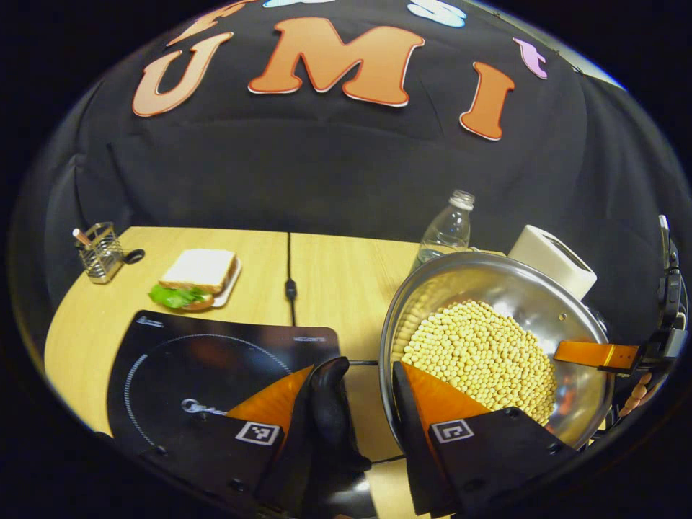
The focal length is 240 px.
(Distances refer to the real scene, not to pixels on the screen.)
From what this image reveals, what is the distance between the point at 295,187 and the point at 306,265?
225 mm

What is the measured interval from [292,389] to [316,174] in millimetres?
497

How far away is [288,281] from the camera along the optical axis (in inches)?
14.08

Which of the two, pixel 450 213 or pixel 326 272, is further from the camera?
pixel 326 272

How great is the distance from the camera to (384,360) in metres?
0.11

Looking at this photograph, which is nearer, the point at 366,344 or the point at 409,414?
the point at 409,414

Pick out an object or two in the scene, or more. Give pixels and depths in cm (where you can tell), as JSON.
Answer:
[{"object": "power cable", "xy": [289, 281]}, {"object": "wire holder", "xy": [100, 251]}, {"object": "plate", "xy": [234, 280], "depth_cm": 35.1}, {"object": "steel pot", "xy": [504, 288], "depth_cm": 22.5}, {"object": "water bottle", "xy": [450, 231]}, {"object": "black induction cooktop", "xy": [201, 360], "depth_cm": 19.0}]

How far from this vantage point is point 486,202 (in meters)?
0.58

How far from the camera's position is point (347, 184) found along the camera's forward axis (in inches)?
20.58

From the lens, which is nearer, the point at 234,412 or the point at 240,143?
the point at 234,412

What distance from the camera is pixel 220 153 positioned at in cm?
42.2

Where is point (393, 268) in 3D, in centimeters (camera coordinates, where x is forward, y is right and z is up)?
(47.4, 9.9, -2.1)

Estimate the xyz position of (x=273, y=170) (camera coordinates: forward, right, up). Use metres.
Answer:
(0.475, -0.167, 0.232)

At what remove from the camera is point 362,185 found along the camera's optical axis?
0.53 metres

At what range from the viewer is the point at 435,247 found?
0.927 feet

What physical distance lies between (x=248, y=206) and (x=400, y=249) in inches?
15.79

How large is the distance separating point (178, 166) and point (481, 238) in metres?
0.94

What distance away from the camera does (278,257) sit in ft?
1.45
